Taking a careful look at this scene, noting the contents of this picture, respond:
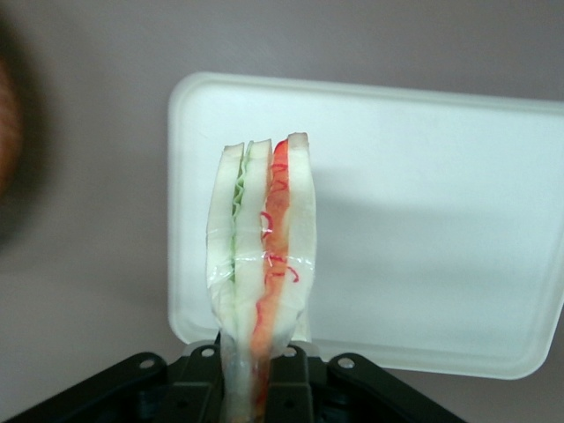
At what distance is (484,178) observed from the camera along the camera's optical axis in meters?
0.312

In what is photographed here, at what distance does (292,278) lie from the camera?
135mm

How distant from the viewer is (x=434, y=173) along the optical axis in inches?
12.32

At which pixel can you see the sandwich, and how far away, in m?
[262, 239], 0.143 m

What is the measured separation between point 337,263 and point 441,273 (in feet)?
0.338

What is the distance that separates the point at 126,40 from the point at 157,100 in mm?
55

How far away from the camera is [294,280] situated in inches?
5.30

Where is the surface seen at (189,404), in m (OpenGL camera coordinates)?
(-0.024, -0.047, -0.085)

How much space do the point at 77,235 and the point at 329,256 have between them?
253 mm

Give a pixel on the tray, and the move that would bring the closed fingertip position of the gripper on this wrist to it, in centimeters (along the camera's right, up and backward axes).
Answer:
(423,221), offset (14.4, 4.7, -16.1)

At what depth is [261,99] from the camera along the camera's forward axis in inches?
11.97

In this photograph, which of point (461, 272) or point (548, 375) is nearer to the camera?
point (461, 272)

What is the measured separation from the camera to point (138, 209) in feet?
1.096

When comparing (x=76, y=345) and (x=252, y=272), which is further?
(x=76, y=345)

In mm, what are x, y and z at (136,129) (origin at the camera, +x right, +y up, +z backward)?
(-138, 81, -316)

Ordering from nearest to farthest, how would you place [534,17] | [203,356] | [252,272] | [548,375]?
[203,356], [252,272], [534,17], [548,375]

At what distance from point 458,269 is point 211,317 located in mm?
255

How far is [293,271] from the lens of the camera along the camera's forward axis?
136 millimetres

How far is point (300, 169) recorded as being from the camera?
16.4 centimetres
